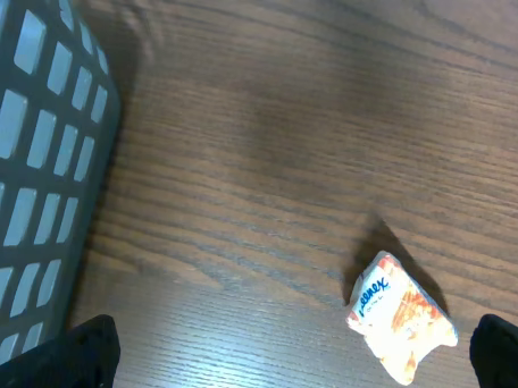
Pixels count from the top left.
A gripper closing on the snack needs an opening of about 2.4 in.
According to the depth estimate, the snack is 8.5 in from the camera.
